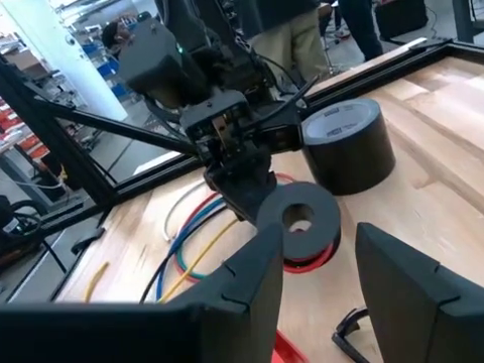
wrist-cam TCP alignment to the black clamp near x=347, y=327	3.1 centimetres right, 13.2 centimetres down
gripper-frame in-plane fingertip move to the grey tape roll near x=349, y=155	5.4 centimetres right, 4.9 centimetres down
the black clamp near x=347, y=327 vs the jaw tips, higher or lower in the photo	lower
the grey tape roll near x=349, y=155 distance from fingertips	26.5 centimetres
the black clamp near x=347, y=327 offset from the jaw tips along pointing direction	9.1 centimetres
